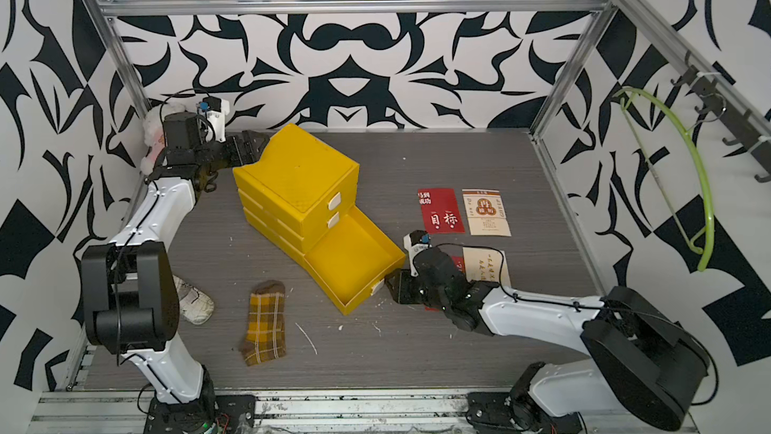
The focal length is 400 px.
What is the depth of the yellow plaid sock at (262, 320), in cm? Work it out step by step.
Real size ≈ 16.9 cm
Endpoints: (261, 280), (264, 361)
Apparent size = √((264 - 261)² + (361 - 280)²) = 81 px
Depth = focal length · real size / apparent size = 400 · 16.9 / 81 = 83.5 cm
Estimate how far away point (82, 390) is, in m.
0.794
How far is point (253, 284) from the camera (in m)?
0.923
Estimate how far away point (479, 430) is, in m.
0.736
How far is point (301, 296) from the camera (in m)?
0.910
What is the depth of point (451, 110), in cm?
121.4
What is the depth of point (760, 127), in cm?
61.3
